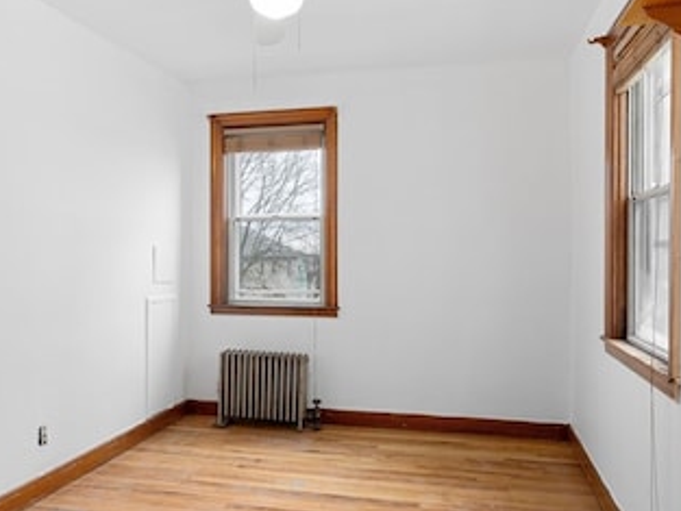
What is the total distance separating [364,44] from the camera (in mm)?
4196

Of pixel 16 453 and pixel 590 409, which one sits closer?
pixel 16 453

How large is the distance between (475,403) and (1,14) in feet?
12.3

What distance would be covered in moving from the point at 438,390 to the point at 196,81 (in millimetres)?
2943

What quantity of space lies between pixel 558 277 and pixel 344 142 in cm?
178

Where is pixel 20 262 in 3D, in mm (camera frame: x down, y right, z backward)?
(31, -1592, -3266)

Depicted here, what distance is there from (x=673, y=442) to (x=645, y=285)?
3.44ft

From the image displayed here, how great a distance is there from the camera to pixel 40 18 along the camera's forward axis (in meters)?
3.38

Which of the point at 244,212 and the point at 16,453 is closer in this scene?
the point at 16,453

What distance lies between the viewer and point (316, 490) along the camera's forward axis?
360 cm

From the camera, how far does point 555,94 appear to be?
15.1 feet

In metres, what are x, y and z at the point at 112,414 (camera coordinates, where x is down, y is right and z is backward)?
(0.98, -1.42, -4.11)

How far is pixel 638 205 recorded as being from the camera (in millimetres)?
3212

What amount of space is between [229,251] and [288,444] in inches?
62.5

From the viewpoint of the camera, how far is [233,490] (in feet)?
11.7

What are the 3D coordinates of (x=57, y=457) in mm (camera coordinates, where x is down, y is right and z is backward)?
(1093, -1533, -3575)

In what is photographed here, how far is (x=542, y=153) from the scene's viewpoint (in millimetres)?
4616

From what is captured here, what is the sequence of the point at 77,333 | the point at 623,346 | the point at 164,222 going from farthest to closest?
the point at 164,222 > the point at 77,333 > the point at 623,346

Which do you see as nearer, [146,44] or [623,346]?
[623,346]

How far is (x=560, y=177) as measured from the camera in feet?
15.1

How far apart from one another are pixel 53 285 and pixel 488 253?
9.28 feet

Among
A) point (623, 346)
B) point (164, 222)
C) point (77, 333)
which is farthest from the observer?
point (164, 222)

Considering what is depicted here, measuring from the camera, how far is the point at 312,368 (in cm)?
496
